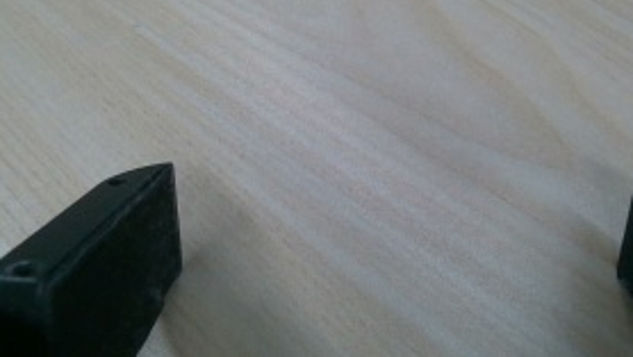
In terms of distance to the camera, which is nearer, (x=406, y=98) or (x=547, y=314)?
(x=547, y=314)

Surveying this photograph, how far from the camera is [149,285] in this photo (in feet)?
0.257

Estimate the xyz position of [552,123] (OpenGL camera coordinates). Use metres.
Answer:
(0.055, 0.013, -0.111)

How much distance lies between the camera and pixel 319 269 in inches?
3.96

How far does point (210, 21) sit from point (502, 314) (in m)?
0.099

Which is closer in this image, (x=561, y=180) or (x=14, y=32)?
(x=561, y=180)

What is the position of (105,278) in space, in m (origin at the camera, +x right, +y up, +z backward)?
(-0.027, -0.013, -0.067)

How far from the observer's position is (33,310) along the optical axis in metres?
0.057

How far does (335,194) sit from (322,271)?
0.017m

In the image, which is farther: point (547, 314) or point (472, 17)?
point (472, 17)

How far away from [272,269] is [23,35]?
92mm

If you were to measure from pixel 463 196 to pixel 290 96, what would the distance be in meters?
0.046

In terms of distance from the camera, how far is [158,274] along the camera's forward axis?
0.267 ft

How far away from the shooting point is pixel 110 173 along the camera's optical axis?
0.366 ft

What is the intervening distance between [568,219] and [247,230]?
0.068 metres

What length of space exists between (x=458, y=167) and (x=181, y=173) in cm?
6.1

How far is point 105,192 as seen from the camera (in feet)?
0.247

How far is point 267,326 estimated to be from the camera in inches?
3.80

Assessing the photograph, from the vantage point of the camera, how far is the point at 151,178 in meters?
0.079

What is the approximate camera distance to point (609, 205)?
102 millimetres

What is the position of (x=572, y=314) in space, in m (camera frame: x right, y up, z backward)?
(0.049, -0.026, -0.093)
